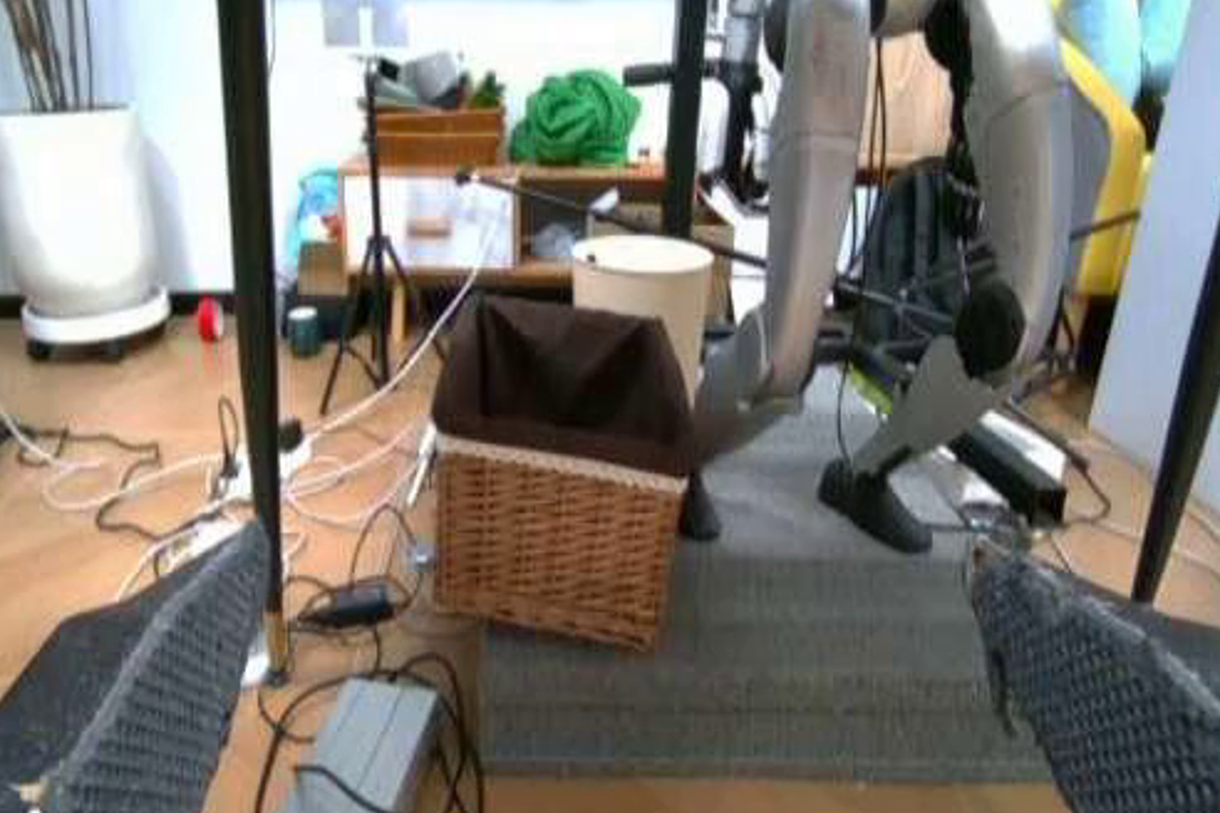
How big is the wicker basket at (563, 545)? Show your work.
Actual size ≈ 28.0 cm
Opposite edges: (440, 524), (669, 563)
Size in pixels = √((669 − 440)² + (563 − 524)²) = 232 px
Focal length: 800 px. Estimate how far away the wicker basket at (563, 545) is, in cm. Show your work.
Depth = focal length × actual size / size in pixels = 800 × 28.0 / 232 = 96.6 cm
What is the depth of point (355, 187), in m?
2.169
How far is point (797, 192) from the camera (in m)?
0.943
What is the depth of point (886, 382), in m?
1.755
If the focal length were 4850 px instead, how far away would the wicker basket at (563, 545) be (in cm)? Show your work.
Depth = focal length × actual size / size in pixels = 4850 × 28.0 / 232 = 585.3 cm
